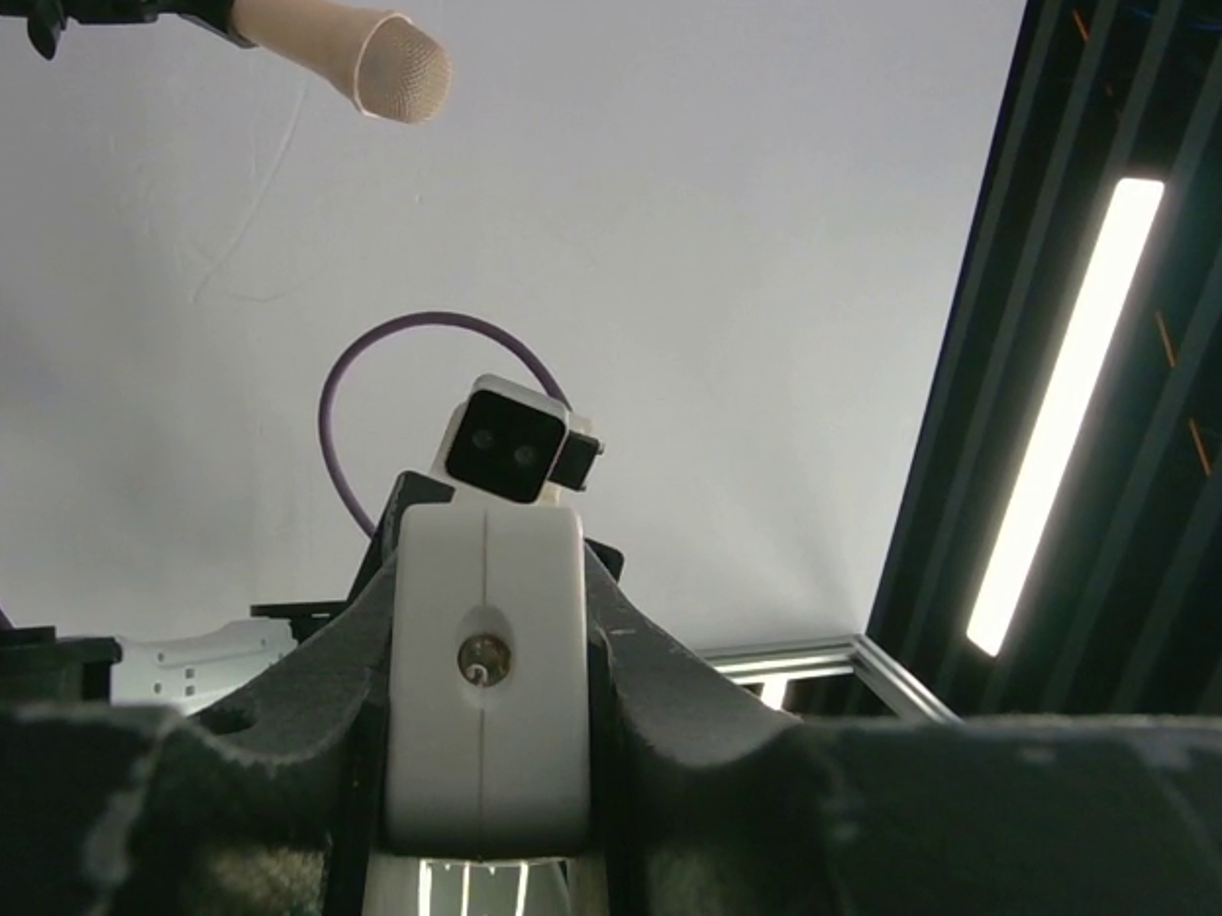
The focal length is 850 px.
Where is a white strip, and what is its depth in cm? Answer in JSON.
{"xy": [1136, 199], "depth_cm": 183.0}
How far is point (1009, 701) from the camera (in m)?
2.361
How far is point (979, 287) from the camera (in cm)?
219.1
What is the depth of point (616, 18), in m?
0.679
